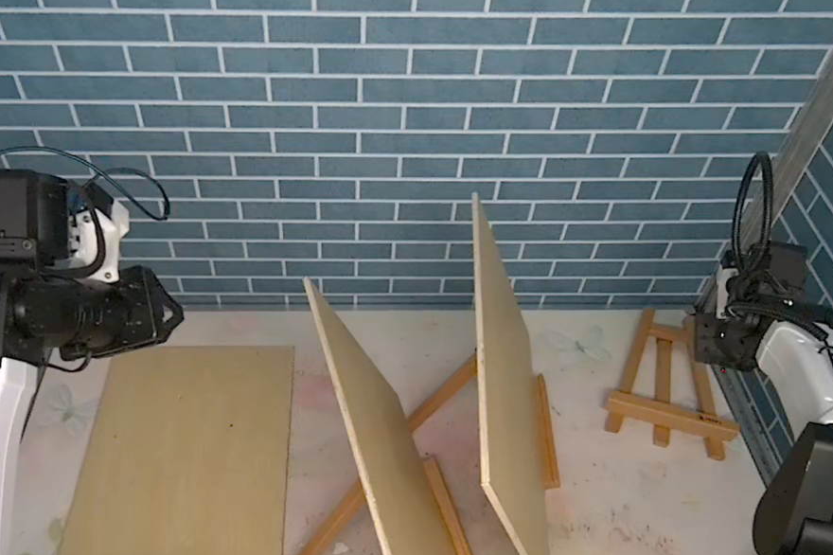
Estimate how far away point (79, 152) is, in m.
1.031
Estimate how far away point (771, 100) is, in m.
0.982
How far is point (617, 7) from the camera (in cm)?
86.7
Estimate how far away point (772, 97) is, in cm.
97.6
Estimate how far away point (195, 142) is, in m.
1.018
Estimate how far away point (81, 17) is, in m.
0.879
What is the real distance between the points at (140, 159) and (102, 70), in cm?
14.3
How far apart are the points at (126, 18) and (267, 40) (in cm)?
17.7
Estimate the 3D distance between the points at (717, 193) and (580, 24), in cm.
38.6
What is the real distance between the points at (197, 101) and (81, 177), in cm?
22.9
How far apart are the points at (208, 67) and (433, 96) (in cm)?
30.7
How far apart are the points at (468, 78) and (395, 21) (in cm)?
12.6
